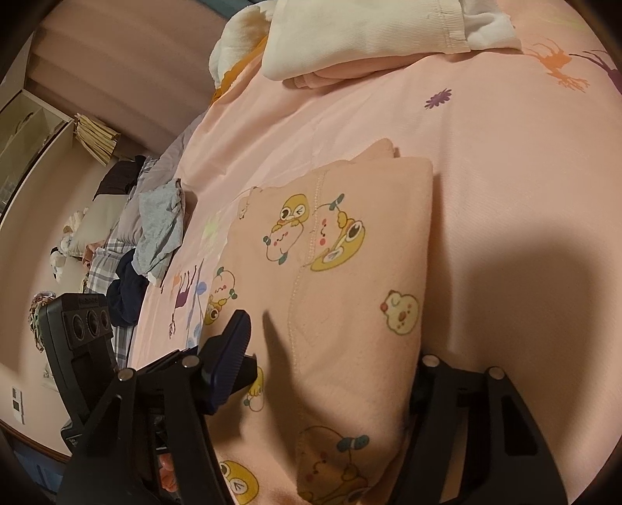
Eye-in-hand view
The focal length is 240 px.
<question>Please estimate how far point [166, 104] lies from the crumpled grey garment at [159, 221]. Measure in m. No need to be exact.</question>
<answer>0.99 m.</answer>
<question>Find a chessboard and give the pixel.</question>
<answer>No chessboard in this image.</answer>
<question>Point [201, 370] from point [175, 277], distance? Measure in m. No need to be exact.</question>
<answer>0.42 m.</answer>
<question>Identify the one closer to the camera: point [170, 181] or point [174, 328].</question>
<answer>Point [174, 328].</answer>
